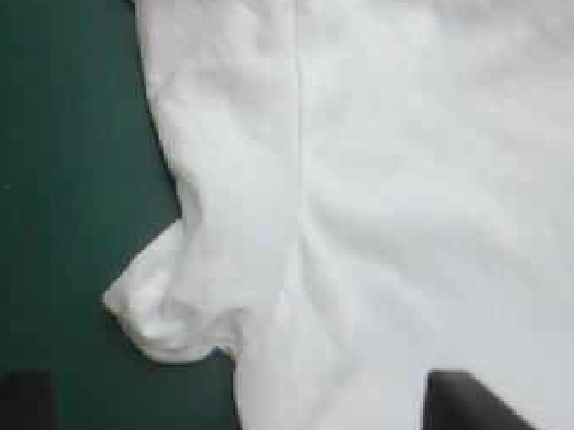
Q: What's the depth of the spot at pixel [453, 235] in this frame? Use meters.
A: 0.332
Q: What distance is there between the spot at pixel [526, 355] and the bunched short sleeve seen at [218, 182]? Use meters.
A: 0.133
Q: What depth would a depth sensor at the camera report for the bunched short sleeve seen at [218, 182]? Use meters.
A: 0.322
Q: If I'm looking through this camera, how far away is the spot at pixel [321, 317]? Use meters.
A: 0.320
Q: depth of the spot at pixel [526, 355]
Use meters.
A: 0.325
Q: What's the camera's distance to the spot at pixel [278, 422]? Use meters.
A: 0.309
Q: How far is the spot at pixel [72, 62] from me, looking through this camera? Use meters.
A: 0.333
